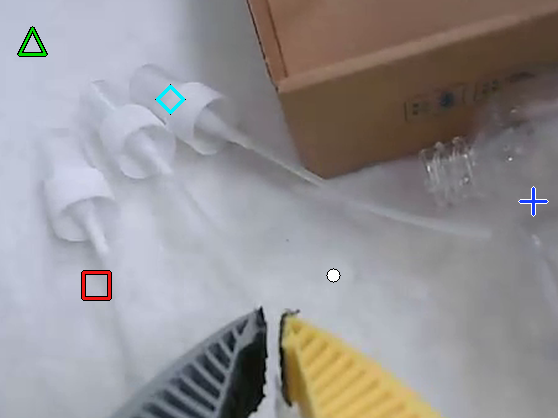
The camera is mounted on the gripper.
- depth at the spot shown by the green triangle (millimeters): 323
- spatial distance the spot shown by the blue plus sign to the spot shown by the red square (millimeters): 177
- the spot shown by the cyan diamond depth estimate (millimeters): 263
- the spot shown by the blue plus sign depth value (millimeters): 197
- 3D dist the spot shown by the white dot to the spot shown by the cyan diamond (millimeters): 117
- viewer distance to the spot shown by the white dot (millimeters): 212
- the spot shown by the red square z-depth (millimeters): 238
